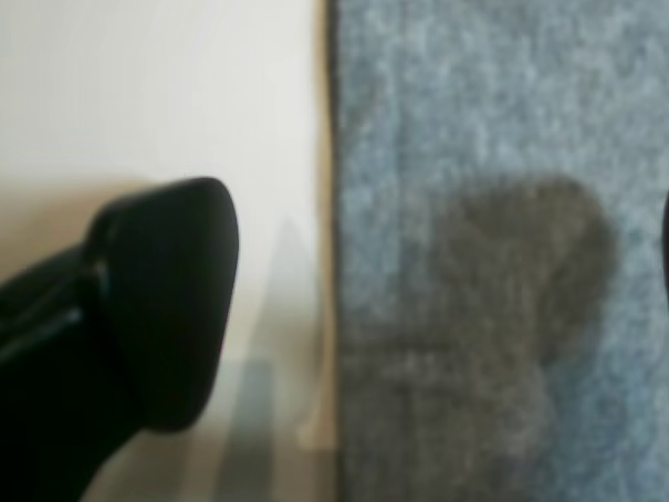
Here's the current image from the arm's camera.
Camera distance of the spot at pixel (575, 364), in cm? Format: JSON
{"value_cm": 12.5}
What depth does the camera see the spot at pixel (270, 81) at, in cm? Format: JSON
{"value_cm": 13.8}
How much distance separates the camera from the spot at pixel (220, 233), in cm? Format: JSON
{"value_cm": 10.2}
